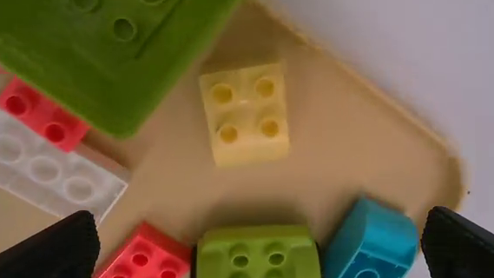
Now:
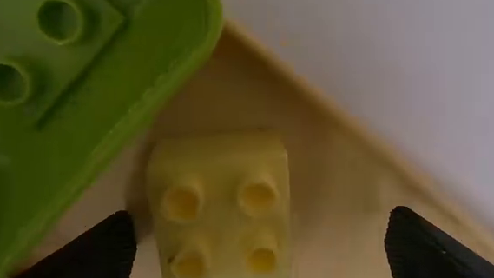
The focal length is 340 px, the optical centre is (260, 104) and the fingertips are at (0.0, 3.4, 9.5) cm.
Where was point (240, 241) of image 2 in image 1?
[256, 116]
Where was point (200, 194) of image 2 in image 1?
[233, 88]
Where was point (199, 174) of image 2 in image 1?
[232, 79]
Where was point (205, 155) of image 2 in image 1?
[234, 69]
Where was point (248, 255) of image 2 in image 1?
[261, 125]
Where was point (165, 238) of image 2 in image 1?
[213, 117]
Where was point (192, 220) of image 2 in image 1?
[228, 104]
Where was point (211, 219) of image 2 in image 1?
[240, 107]
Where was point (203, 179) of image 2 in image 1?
[234, 80]
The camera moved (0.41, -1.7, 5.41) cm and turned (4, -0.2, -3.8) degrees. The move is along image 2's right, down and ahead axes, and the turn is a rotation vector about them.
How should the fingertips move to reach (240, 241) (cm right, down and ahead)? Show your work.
Same point in image 1: (256, 116)
Lens distortion: small
With the camera's turn undone = (256, 116) rotated by (-4, 0.2, 3.8) degrees = (256, 140)
Parallax in y = 140 - 241 = -101 px
Pixels from centre = 140 - 104 = 36 px
Depth = (focal length · move down - pixels from centre · move ahead) / parallax = (340 · (-1.7) - 36 · 5.41) / (-101) = (-578 - 194.76) / (-101) = -772.76 / (-101) = 7.7 cm
Right of the camera = (x - centre x) · depth / focal length = (240 - 260) · 7.7 / 340 = -0.5 cm
Down from the camera = (y - centre y) · depth / focal length = (241 - 104) · 7.7 / 340 = 3.1 cm
Offset = (right, down, depth) - fingertips = (-0.5, 3.1, 7.7) - (0.0, 3.4, 9.5) = (-0.5, -0.3, -1.8) cm
Would the fingertips close on that exact spot? maybe
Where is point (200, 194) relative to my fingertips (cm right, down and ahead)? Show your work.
Same point in image 1: (233, 88)
Lens distortion: small
With the camera's turn undone = (233, 88) rotated by (-4, 0.2, 3.8) degrees = (235, 110)
Parallax in y = 110 - 194 = -84 px
Pixels from centre = 110 - 104 = 6 px
Depth = (focal length · move down - pixels from centre · move ahead) / parallax = (340 · (-1.7) - 6 · 5.41) / (-84) = (-578 - 32.46) / (-84) = -610.46 / (-84) = 7.3 cm
Right of the camera = (x - centre x) · depth / focal length = (200 - 260) · 7.3 / 340 = -1.3 cm
Down from the camera = (y - centre y) · depth / focal length = (194 - 104) · 7.3 / 340 = 1.9 cm
Offset = (right, down, depth) - fingertips = (-1.3, 1.9, 7.3) - (0.0, 3.4, 9.5) = (-1.3, -1.5, -2.2) cm
Would the fingertips close on that exact spot? no
